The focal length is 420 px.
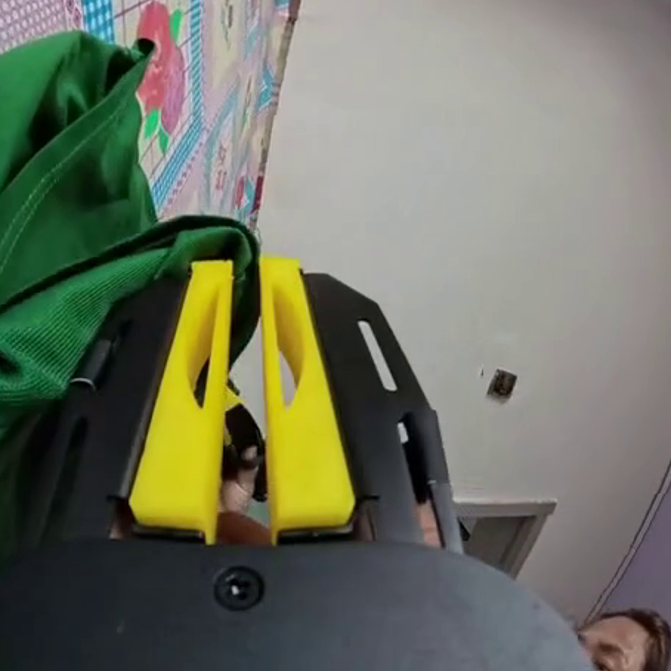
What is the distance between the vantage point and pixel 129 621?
0.146 feet

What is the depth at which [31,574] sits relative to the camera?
0.146 ft

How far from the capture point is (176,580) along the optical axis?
5.0 centimetres

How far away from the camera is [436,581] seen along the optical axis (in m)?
0.056

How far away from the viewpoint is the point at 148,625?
1.77 inches
